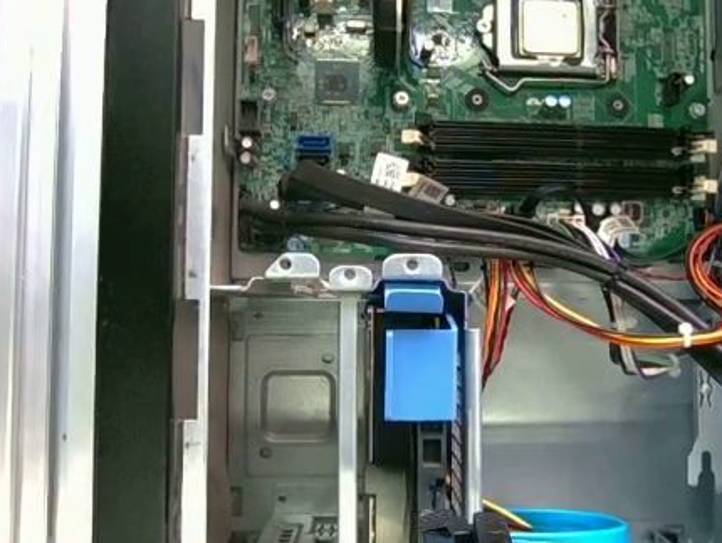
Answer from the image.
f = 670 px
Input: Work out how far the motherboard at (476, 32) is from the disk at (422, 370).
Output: approx. 216 mm
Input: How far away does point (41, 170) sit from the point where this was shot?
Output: approx. 353 mm
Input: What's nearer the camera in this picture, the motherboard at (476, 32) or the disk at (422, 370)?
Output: the disk
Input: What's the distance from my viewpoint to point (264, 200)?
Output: approx. 323 mm
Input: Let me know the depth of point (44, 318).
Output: approx. 349 mm
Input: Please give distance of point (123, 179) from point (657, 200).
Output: approx. 267 mm
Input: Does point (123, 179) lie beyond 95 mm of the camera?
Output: yes
